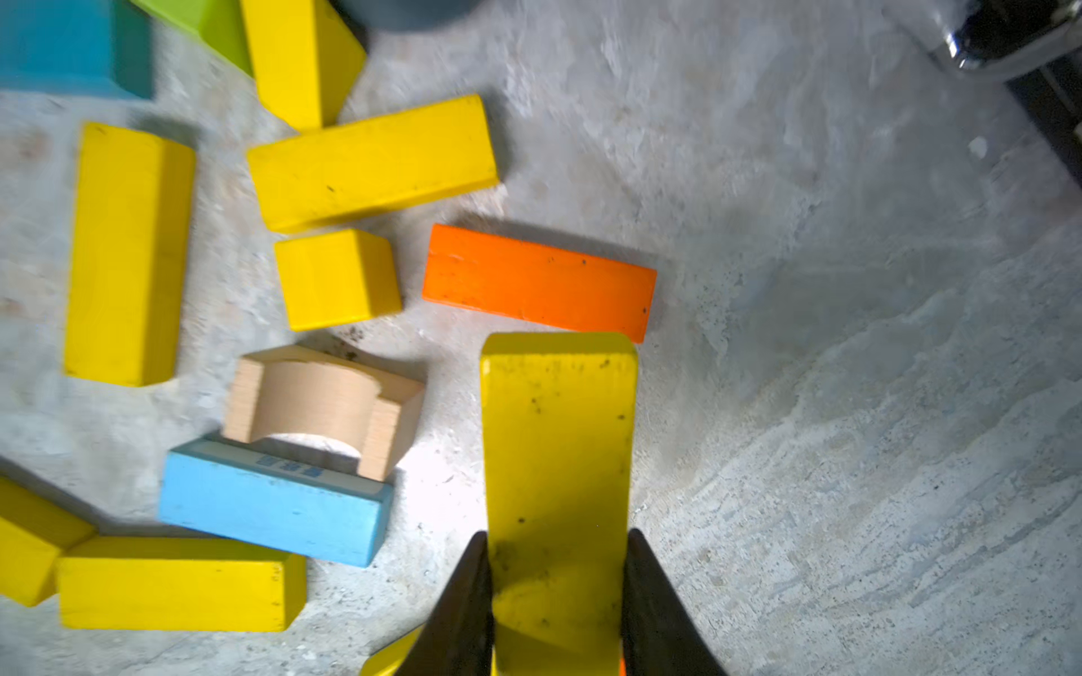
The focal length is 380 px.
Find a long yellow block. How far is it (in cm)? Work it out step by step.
Pixel: (558, 381)
Opposite edges: (487, 504), (627, 504)
Span in the image = 627 − 487 = 140 px
Physical span ≈ 2.8 cm
Depth = focal length × physical span / span in the image = 380 × 2.8 / 140 = 7.6 cm
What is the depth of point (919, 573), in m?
0.182
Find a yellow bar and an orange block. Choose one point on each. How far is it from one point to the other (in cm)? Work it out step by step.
Yellow bar: at (389, 163), depth ≈ 14.3 cm
Orange block: at (535, 283), depth ≈ 14.9 cm
Offset in the image plane ≈ 6.9 cm
Depth offset = 14.9 − 14.3 = 0.6 cm
Straight-line distance = √(offset in the image plane² + depth offset²) = √(6.9² + 0.6²) = 6.9 cm
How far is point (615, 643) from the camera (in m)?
0.083
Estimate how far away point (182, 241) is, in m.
0.154
